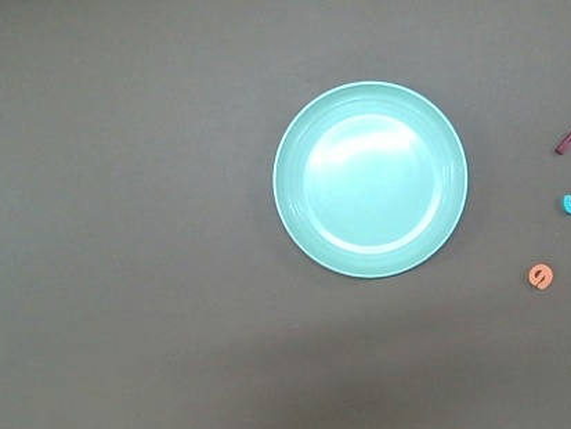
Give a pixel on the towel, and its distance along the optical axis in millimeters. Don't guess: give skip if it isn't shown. skip
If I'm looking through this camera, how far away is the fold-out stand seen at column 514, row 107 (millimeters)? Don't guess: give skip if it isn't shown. skip
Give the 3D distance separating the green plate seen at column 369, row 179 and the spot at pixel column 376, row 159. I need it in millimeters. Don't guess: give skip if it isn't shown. About 21 millimetres.
